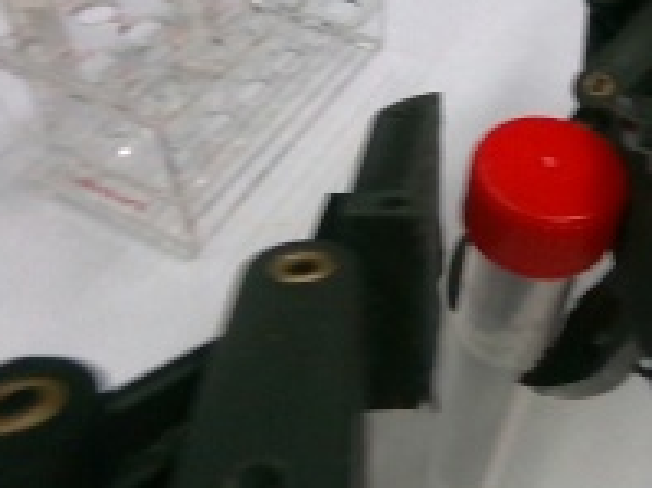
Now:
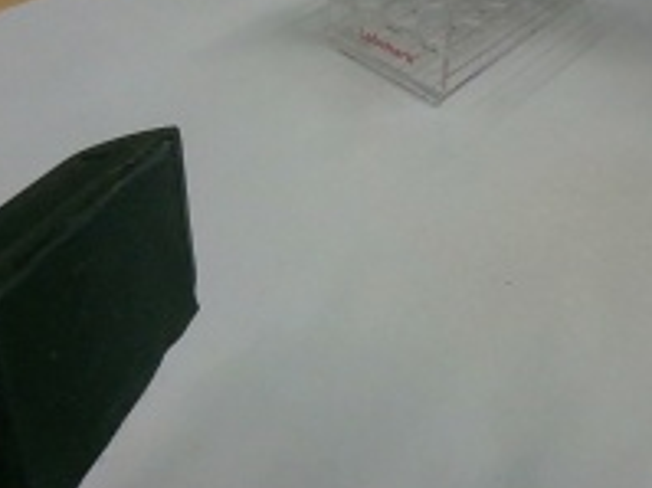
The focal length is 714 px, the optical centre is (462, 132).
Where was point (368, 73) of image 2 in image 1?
[97, 224]
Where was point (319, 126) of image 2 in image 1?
[22, 333]
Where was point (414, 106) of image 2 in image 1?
[162, 265]
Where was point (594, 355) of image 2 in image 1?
out of view
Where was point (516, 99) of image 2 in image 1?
[300, 222]
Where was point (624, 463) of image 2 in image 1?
out of view
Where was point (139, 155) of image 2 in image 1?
on the gripper
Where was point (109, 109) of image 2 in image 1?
out of view
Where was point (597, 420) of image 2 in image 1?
out of view
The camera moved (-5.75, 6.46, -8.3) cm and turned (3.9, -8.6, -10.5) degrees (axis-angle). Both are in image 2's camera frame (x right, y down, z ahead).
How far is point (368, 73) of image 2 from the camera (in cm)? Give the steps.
Same point in image 1: (97, 224)
Lens distortion: small
Corrected for the turn = (97, 224) rotated by (-3.9, 8.6, 10.5) degrees = (207, 211)
Shift in x = 207 - 368 = -161 px
Pixels from centre = 207 - 462 = -255 px
Depth = (focal length * move right - pixels from centre * move ahead) / shift = (714 * (-5.75) - (-255) * (-8.3)) / (-161) = (-4105.5 - 2116.5) / (-161) = -6222 / (-161) = 38.6 cm
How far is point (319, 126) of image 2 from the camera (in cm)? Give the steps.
Same point in image 1: (22, 333)
Lens distortion: small
Corrected for the turn = (22, 333) rotated by (-3.9, 8.6, 10.5) degrees = (121, 298)
Shift in x = 121 - 319 = -198 px
Pixels from centre = 121 - 462 = -341 px
Depth = (focal length * move right - pixels from centre * move ahead) / shift = (714 * (-5.75) - (-341) * (-8.3)) / (-198) = (-4105.5 - 2830.3) / (-198) = -6935.8 / (-198) = 35.0 cm
